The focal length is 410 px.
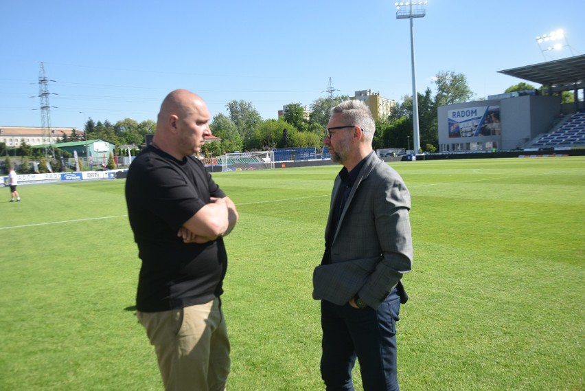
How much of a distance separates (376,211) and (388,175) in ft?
0.72

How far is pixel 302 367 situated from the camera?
3.51 m

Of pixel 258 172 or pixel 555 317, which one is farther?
pixel 258 172

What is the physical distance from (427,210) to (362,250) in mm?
9382

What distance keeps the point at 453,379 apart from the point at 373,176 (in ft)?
6.19

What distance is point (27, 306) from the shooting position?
211 inches

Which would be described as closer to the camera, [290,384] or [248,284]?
[290,384]

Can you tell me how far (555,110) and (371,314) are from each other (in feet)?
242

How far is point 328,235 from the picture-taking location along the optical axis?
2750 millimetres

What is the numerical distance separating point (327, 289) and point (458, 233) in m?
6.52

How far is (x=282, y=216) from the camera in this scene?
38.5ft

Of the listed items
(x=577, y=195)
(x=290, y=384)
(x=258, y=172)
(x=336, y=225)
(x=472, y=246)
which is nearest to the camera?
(x=336, y=225)

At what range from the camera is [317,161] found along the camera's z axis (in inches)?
2089

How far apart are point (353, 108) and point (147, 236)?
145cm

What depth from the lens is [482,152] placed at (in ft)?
165

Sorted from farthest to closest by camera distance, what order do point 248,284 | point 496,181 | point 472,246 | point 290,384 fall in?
point 496,181 > point 472,246 > point 248,284 > point 290,384

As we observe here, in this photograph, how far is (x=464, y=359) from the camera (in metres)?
3.48

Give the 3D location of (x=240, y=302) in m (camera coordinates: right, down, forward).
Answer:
(-0.65, 1.33, 5.13)

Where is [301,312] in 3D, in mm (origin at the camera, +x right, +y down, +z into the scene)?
(106, 1335, 4707)

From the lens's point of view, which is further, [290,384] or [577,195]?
[577,195]

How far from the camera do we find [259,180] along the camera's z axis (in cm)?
2847

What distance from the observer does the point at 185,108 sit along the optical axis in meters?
2.23

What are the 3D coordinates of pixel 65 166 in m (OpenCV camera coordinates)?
(-34.86, -4.43, 63.22)
